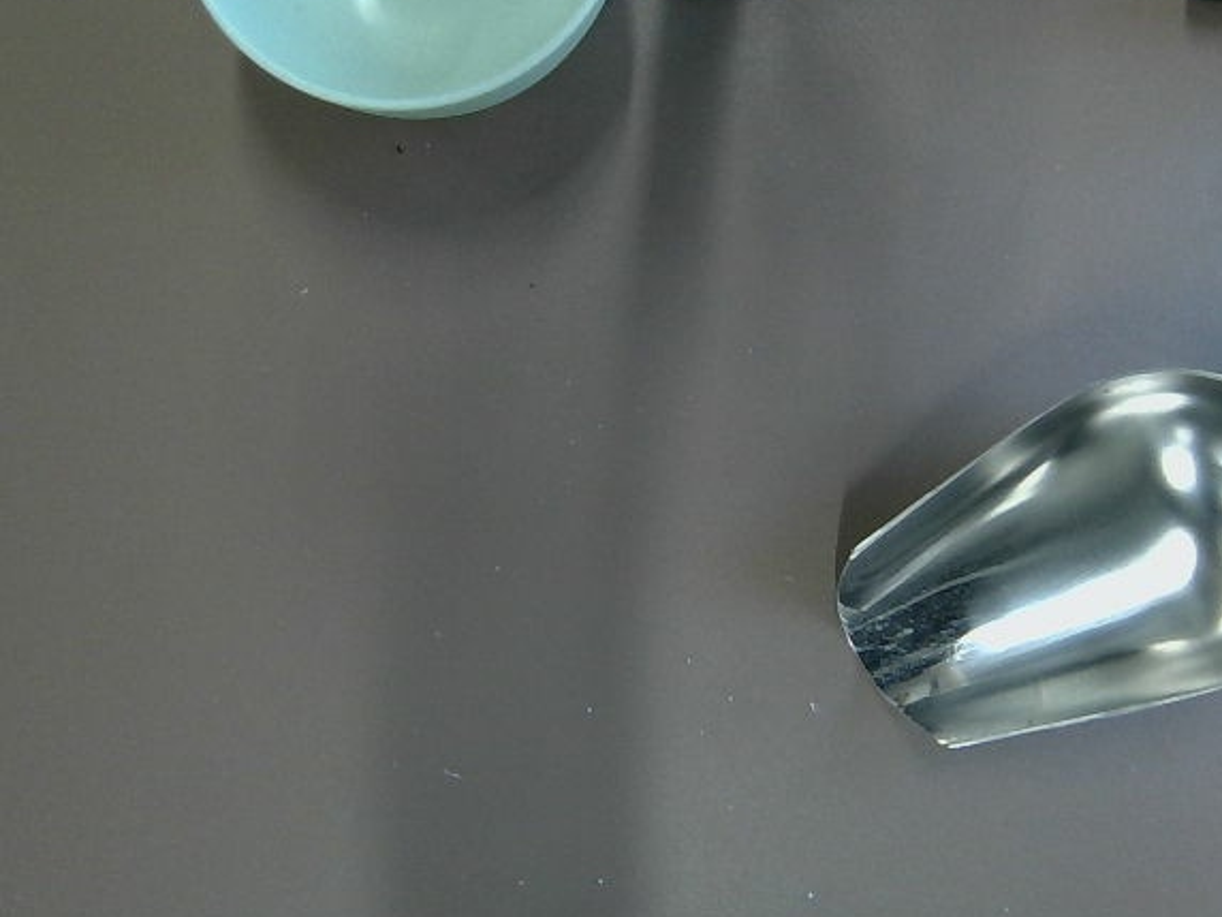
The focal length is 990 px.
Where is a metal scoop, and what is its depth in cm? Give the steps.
Pixel: (1101, 563)
Endpoints: (1076, 397), (1151, 706)
Size in the image = sqrt((1151 - 1076)^2 + (706 - 397)^2) = 318 px
Real size: about 10.4 cm
Distance = focal length * real size / size in the image = 990 * 10.4 / 318 = 32.4 cm
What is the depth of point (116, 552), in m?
0.369
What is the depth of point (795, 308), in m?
0.364
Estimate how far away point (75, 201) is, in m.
0.376
